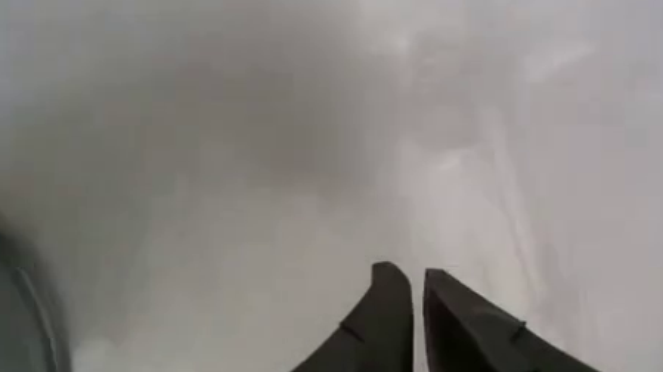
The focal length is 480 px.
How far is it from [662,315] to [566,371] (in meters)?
0.121

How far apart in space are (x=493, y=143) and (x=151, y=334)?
4.46 inches

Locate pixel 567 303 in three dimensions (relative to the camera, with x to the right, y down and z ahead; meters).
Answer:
(0.075, 0.037, 0.144)

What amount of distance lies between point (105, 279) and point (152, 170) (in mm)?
36

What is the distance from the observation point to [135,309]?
0.141m

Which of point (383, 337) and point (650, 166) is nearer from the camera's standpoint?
point (383, 337)

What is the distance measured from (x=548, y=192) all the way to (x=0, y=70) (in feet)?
0.467

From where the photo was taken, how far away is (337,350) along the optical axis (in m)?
0.065

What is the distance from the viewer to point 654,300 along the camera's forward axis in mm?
143

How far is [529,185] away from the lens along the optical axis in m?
0.130

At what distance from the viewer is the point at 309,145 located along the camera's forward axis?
0.411 feet

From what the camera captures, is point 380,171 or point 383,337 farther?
point 380,171

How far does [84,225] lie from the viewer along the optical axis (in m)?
0.131

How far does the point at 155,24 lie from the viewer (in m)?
0.115

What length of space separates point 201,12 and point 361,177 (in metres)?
0.056

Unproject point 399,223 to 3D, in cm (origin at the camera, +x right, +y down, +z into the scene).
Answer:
(2.0, 1.1, 13.4)

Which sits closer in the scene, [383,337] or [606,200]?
[383,337]

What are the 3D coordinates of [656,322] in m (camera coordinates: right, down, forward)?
(0.108, 0.046, 0.147)

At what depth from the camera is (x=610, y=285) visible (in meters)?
0.141

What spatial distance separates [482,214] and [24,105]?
0.395 feet

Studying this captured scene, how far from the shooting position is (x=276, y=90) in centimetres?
12.0
